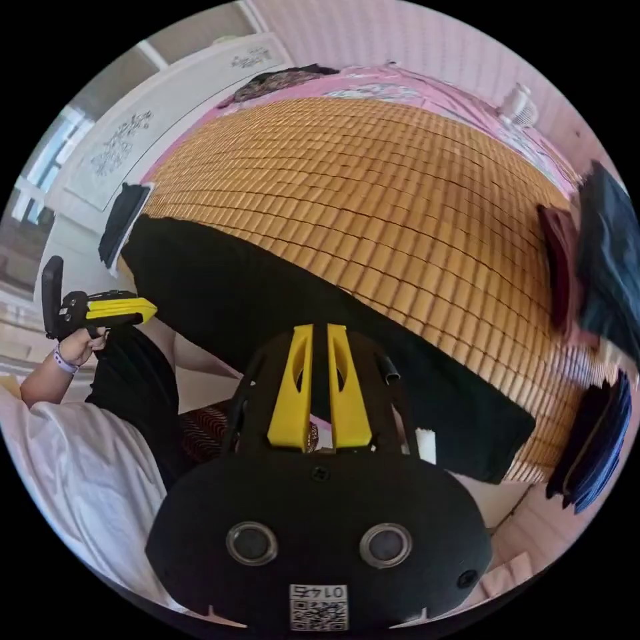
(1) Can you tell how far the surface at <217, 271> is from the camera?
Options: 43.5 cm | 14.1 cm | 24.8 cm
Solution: 24.8 cm
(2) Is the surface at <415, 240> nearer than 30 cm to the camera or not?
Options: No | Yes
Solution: Yes
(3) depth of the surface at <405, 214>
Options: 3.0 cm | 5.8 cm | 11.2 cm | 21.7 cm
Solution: 21.7 cm
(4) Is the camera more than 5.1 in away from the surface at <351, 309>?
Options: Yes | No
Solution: Yes
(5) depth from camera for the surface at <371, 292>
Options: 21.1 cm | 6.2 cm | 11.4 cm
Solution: 21.1 cm
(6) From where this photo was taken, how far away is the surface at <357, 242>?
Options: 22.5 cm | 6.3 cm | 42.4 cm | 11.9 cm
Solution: 22.5 cm
